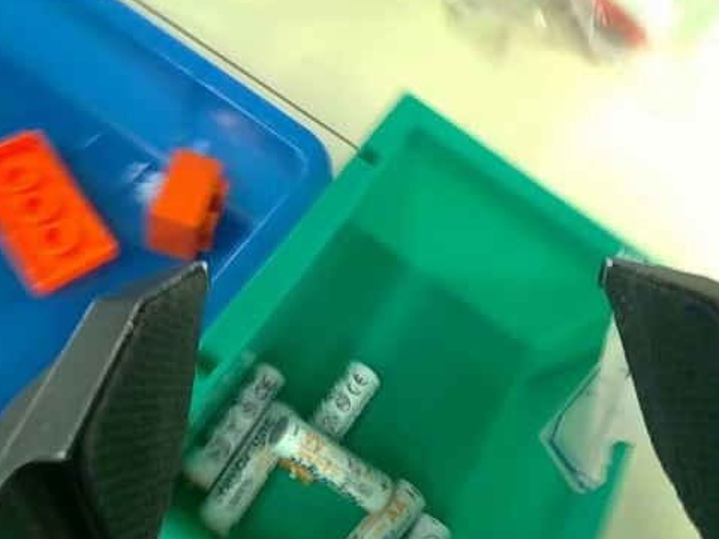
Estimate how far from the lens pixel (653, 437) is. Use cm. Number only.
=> 9.2
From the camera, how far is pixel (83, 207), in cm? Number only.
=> 22.3
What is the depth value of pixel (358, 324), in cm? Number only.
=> 25.9
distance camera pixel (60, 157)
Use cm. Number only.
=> 24.3
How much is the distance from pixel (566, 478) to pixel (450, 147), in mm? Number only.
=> 120
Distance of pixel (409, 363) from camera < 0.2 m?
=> no
